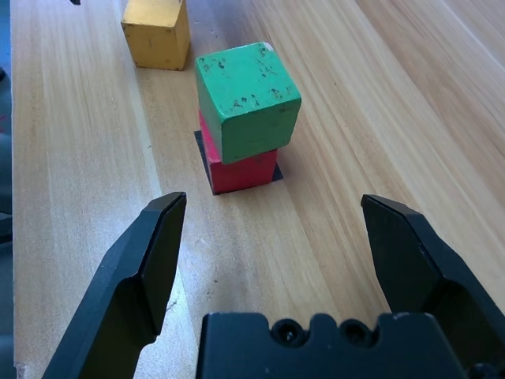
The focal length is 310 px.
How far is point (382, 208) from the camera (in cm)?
11.1
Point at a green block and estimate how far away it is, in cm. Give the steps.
Location: (249, 99)
Edges: (233, 49), (265, 151)
Apparent span = sqrt((265 - 233)^2 + (151 - 49)^2) = 107 px
True span ≈ 5.4 cm
Distance = focal length * true span / apparent span = 310 * 5.4 / 107 = 15.6 cm
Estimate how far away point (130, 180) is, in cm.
20.7
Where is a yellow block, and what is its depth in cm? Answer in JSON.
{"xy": [155, 24], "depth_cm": 21.9}
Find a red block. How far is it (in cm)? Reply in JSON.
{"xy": [253, 171], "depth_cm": 19.0}
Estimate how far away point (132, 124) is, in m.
0.226
